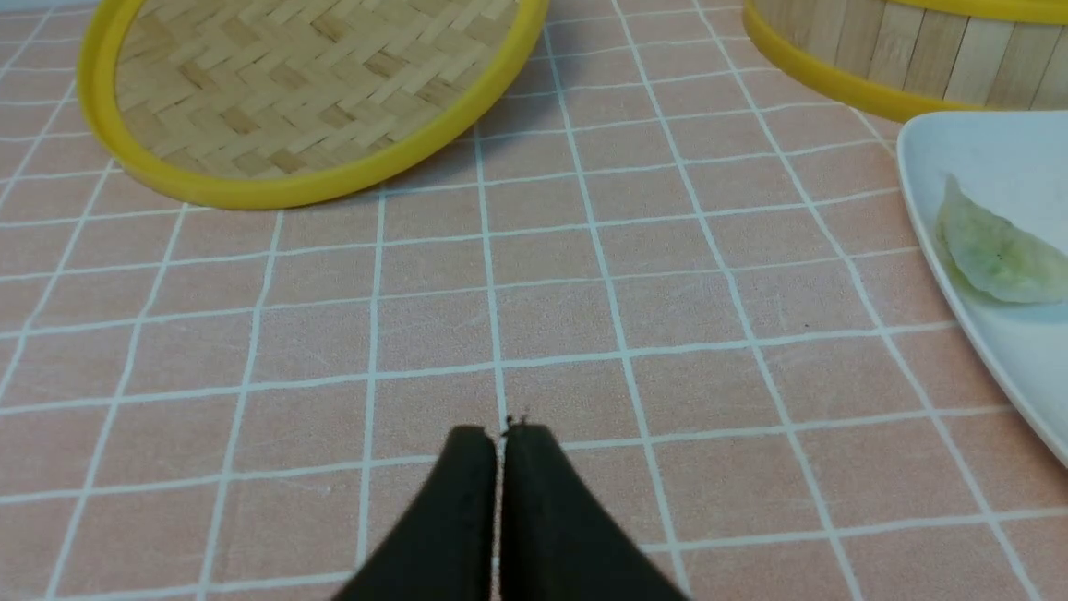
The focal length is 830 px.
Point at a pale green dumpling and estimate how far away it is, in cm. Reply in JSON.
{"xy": [995, 251], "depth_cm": 30.1}
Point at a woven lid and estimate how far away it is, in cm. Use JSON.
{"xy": [310, 65], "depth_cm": 45.6}
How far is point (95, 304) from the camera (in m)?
0.350
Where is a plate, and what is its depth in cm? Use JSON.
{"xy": [1002, 342], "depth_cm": 29.9}
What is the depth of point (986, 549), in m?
0.248
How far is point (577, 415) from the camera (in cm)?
29.3
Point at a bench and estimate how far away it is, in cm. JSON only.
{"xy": [403, 325], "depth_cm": 33.0}
